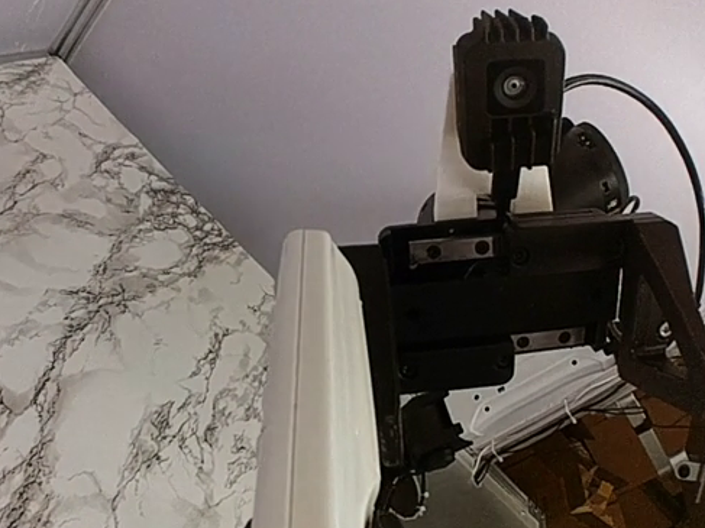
Question: Quick one: depth of the surface at column 468, row 133? Give it in m. Leave out the unit.
Answer: 0.160

Question: Tell me the distance from the viewpoint to the surface at column 298, row 467. Give it in m. Leave out the unit.
Answer: 0.072

Question: Camera-to-surface at column 395, row 122 range? Give it in m. Leave out the unit.
Answer: 0.644

Question: depth check: the surface at column 669, row 154 vs the surface at column 106, row 87, which is farther
Answer: surface at column 106, row 87

Question: Where along the depth axis is the surface at column 698, row 55, counting from the camera? Give it in m. Leave out the unit.
Answer: 0.517

